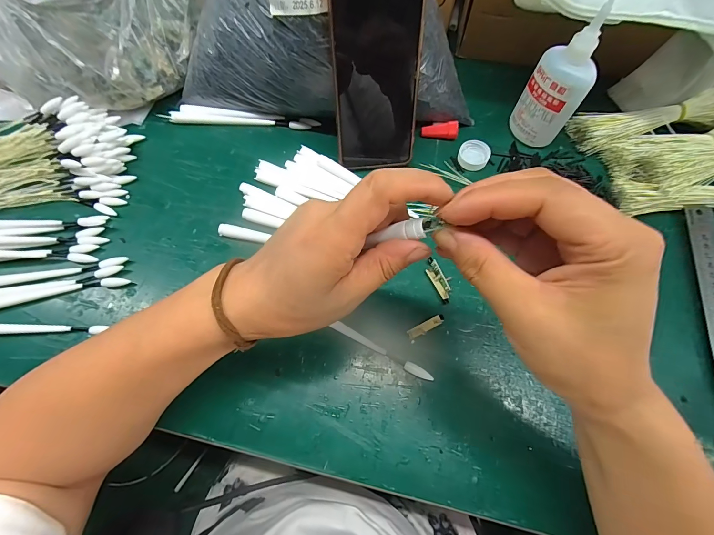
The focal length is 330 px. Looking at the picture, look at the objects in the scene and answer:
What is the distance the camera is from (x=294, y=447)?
252mm

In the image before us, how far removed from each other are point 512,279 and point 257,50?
1.025 ft

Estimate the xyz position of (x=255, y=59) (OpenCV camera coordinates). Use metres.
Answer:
(-0.098, -0.201, 0.319)

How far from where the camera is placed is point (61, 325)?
284 mm

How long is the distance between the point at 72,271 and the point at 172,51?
257mm

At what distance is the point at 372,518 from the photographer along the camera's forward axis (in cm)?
35.5

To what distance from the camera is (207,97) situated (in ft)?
1.210

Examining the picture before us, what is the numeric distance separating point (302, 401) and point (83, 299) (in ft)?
0.728

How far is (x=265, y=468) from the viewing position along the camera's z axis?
0.450 m

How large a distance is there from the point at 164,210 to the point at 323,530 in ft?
1.192

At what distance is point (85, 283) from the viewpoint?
0.996 ft

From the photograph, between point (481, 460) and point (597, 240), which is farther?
point (481, 460)

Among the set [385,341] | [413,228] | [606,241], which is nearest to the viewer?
[606,241]

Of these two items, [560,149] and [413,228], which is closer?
[413,228]

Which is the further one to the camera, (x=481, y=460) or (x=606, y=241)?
(x=481, y=460)

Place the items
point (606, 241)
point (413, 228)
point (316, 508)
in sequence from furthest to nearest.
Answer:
point (316, 508) → point (413, 228) → point (606, 241)

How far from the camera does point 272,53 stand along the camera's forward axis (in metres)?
0.304

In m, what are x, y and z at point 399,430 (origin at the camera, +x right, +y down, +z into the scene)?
(0.033, 0.128, 0.258)

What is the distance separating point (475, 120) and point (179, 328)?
14.96 inches

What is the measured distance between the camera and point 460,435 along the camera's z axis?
25.9 cm

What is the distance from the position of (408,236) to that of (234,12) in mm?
291

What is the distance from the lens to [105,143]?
0.337 meters

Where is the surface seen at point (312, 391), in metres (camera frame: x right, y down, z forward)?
(-0.036, 0.101, 0.269)
